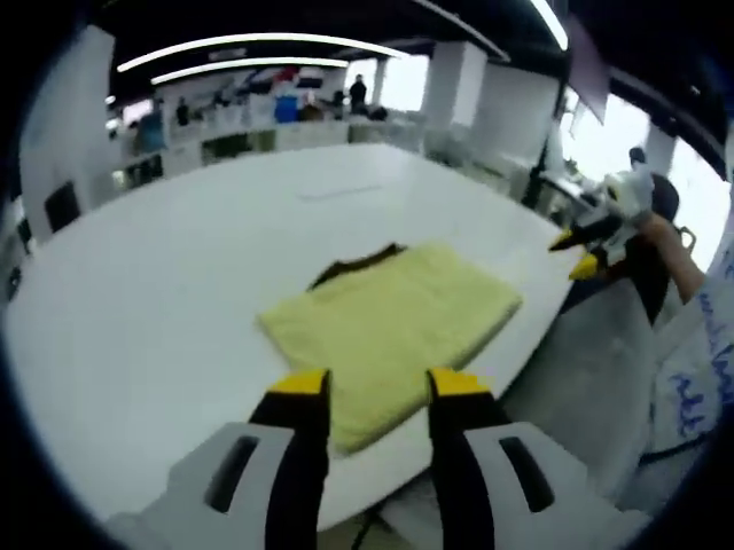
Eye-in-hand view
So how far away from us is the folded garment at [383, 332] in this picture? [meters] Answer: 0.30
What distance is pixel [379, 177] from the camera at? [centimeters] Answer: 79
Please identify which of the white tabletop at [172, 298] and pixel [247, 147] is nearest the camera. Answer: white tabletop at [172, 298]
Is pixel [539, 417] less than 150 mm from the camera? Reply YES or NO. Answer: NO
